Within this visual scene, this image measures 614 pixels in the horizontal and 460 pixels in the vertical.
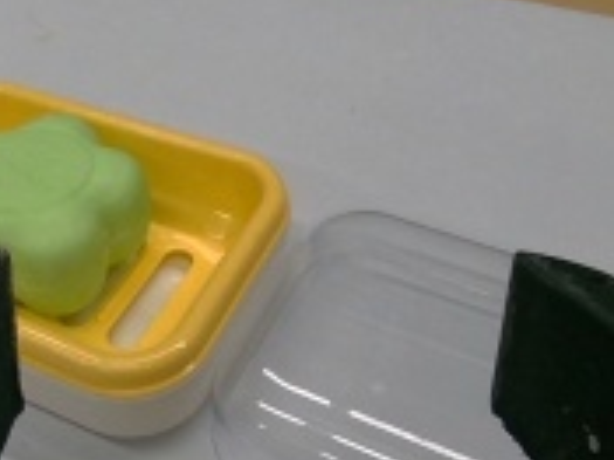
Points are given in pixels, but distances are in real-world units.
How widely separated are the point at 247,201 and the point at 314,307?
0.126 ft

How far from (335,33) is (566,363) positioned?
287 millimetres

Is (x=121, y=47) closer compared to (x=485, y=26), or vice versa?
(x=121, y=47)

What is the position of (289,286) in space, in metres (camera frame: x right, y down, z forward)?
(-0.006, 0.018, 0.243)

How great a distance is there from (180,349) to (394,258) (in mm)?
96

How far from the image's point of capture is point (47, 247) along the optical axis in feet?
0.63

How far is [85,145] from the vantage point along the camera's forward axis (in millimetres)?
219

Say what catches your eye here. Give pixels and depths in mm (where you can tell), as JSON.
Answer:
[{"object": "yellow soap dish", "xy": [222, 247]}, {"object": "green flower-shaped soap", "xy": [40, 215], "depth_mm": 196}]

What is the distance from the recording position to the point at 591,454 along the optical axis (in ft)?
0.28

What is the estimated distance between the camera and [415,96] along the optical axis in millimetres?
325

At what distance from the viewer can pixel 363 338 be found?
23.1 centimetres

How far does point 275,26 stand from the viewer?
36.0 cm

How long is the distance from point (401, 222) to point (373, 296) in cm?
3.6

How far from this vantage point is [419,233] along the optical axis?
0.868 feet

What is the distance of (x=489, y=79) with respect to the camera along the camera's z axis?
336 millimetres

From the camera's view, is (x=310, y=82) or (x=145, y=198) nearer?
(x=145, y=198)

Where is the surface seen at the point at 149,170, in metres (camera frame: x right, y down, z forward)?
(-0.051, -0.019, 0.244)
